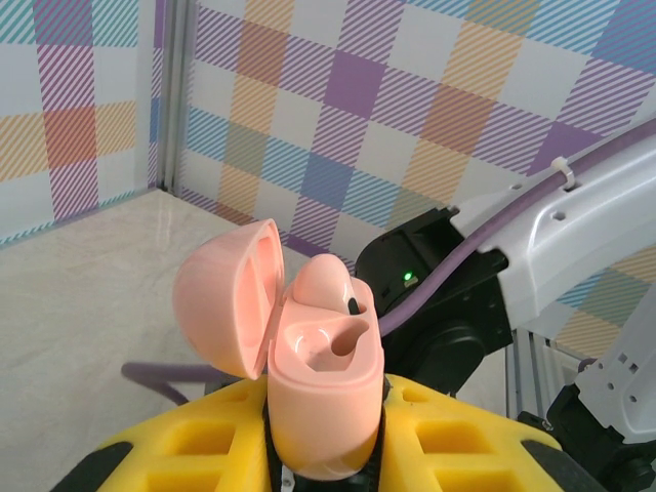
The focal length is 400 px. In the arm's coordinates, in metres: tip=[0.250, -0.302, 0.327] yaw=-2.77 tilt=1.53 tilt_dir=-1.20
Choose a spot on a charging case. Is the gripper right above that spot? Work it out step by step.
Charging case: pixel (319, 395)
Going straight down, the gripper lands at: (325, 399)
Gap right in the picture ~ -0.007 m
Gap up in the picture ~ -0.021 m
Picture right, in the arm's axes = (cos(yaw), sin(yaw)) = (cos(-2.77), sin(-2.77)) = (-0.932, -0.363)
Picture up, in the arm's axes = (-sin(yaw), cos(yaw)) = (0.363, -0.932)
Move = gap right * picture right + gap up * picture up = -0.007 * (-0.932, -0.363) + (-0.021) * (0.363, -0.932) = (-0.001, 0.022) m
Goal = tip + move = (0.250, -0.302) + (-0.001, 0.022) = (0.249, -0.280) m
Length of the move = sqrt((-0.001)**2 + 0.022**2) = 0.022 m
Lined up (within 0.02 m)? 0.022 >= 0.02, so no
